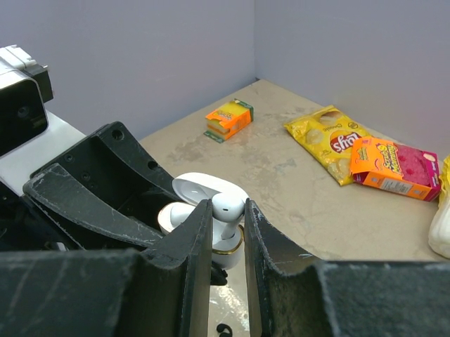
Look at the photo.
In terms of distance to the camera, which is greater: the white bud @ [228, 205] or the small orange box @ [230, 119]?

small orange box

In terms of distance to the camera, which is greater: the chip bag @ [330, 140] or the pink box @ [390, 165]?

chip bag

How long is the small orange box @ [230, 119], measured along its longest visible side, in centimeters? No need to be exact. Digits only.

13

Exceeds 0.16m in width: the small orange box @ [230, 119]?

No.

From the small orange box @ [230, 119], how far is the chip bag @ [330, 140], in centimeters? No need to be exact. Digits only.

25

